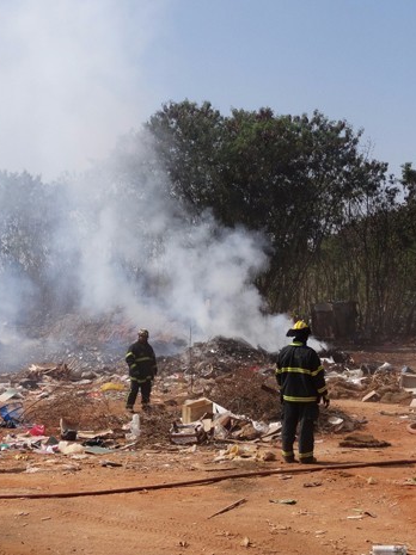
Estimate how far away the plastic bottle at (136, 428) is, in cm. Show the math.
Opposite edges: (135, 413), (135, 439)
Real size ≈ 37.3 cm
Size in the image = 439 - 413 = 26 px
Focal length ≈ 740 px
Distance from the camera = focal length × real size / size in the image = 740 × 37.3 / 26 = 1061.6 cm
